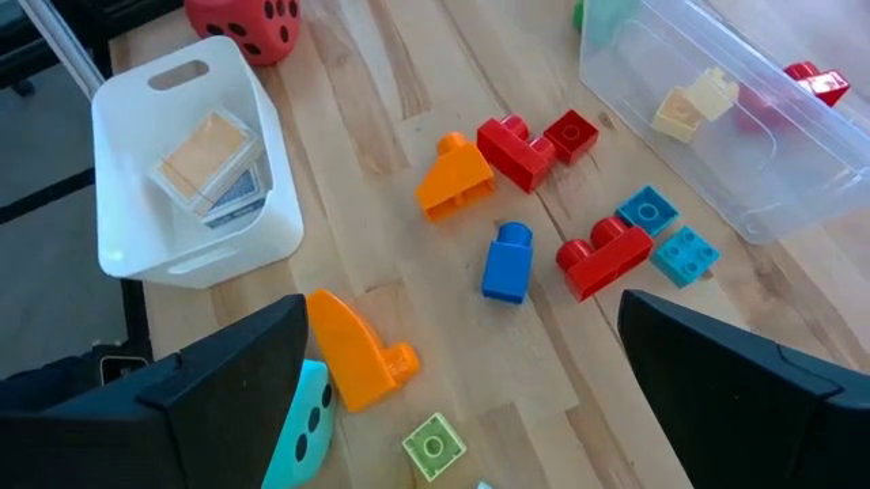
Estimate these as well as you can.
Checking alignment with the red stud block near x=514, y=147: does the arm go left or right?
right
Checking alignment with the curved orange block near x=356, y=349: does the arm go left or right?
left
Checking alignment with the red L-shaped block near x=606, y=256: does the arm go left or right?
right
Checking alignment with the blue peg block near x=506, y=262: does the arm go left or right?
right
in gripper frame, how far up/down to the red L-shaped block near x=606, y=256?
down 6.4 cm
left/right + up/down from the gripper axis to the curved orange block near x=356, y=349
left 6.6 cm, down 13.2 cm
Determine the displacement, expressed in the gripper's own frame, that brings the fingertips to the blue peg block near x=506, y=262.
right 4.4 cm, down 7.3 cm, forward 20.6 cm
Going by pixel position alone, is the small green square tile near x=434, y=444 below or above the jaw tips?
below
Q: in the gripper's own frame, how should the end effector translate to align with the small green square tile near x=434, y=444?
left 0.9 cm, down 18.4 cm
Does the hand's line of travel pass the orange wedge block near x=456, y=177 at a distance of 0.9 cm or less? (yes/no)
no
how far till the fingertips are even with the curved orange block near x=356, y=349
about 18.2 cm
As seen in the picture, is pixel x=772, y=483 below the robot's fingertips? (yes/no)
yes
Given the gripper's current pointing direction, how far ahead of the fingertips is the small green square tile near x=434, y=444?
about 14.3 cm
